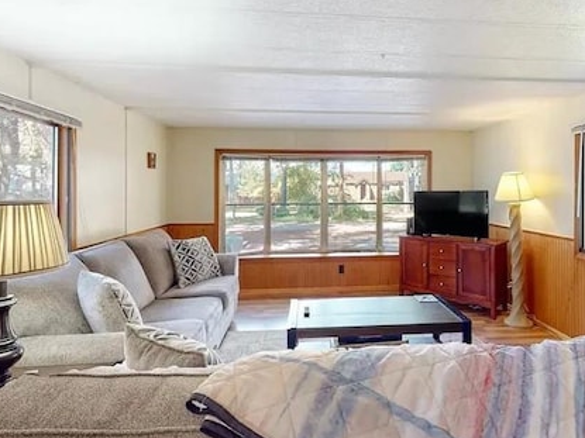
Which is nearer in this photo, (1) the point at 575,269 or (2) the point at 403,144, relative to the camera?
(1) the point at 575,269

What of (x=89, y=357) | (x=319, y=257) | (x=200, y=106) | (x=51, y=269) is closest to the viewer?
(x=51, y=269)

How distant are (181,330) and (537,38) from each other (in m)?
2.57

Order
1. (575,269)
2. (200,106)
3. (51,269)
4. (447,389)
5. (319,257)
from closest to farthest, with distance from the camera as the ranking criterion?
1. (447,389)
2. (51,269)
3. (575,269)
4. (200,106)
5. (319,257)

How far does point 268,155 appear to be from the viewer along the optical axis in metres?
5.16

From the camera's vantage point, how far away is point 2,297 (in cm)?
140

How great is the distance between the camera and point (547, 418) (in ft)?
2.39

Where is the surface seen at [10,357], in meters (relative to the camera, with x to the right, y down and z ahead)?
(-0.91, 0.45, 1.38)

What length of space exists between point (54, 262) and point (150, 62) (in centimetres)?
164

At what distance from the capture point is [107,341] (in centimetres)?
184

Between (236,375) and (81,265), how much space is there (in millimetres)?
2119

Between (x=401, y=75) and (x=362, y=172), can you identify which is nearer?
(x=401, y=75)

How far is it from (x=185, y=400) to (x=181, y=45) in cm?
202

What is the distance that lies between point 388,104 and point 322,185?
1.75m

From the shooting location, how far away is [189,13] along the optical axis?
1845 mm

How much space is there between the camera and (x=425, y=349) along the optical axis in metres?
0.87

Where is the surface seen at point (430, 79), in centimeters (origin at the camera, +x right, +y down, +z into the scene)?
(102, -103, 285)

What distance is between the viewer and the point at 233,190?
17.2ft

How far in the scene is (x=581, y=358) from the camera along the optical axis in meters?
0.82

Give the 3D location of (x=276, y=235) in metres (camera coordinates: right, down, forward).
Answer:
(-0.19, 0.21, 5.24)

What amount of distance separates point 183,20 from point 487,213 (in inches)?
143

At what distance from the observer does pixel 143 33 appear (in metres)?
2.10
